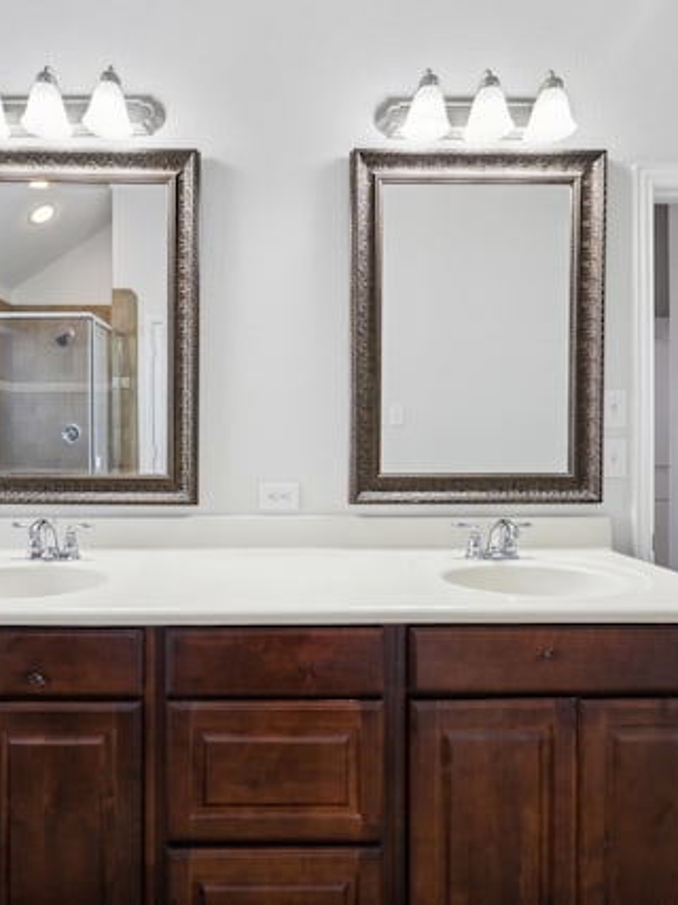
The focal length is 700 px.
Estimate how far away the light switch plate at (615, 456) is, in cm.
195.1
